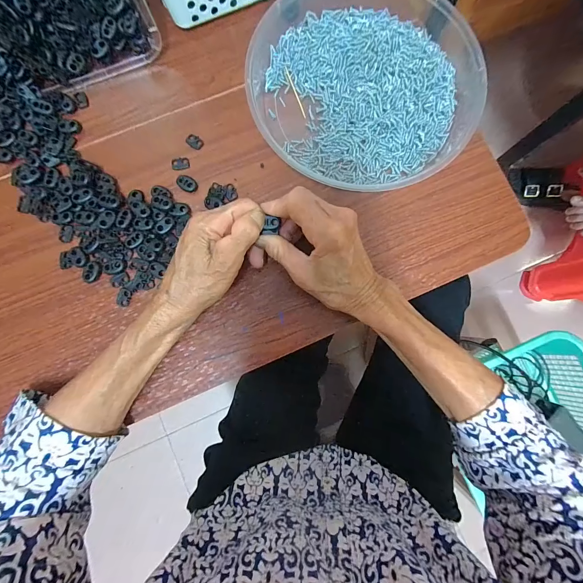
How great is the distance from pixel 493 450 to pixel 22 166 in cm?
53.7

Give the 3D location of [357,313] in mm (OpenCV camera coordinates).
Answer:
(58, 18, 258)

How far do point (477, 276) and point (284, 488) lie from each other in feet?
2.837

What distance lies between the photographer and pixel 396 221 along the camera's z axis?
317mm

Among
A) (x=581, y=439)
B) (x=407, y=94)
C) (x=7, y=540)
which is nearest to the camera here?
(x=7, y=540)

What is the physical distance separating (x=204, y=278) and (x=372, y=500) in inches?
12.13

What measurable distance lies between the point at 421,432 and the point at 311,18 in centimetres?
59.0

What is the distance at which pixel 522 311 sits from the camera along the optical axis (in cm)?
89.7

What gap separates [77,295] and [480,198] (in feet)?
1.425

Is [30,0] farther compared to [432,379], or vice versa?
[30,0]

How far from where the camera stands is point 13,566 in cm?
20.7

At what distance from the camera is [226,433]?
0.436 metres

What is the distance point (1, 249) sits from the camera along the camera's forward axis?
1.046 feet

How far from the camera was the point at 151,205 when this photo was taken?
0.309 meters

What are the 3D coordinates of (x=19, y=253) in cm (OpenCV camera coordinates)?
(-28.5, -4.0, 31.7)

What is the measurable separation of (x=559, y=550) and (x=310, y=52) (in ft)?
1.605

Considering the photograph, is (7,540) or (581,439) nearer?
(7,540)

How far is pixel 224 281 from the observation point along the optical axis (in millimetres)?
246

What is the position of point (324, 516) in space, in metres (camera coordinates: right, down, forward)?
(0.033, 0.224, 0.302)

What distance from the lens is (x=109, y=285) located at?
30.9cm

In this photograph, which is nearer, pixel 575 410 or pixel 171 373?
pixel 171 373

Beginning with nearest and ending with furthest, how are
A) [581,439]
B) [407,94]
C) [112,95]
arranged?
[407,94]
[112,95]
[581,439]

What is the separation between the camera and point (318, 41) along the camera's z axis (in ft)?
1.064
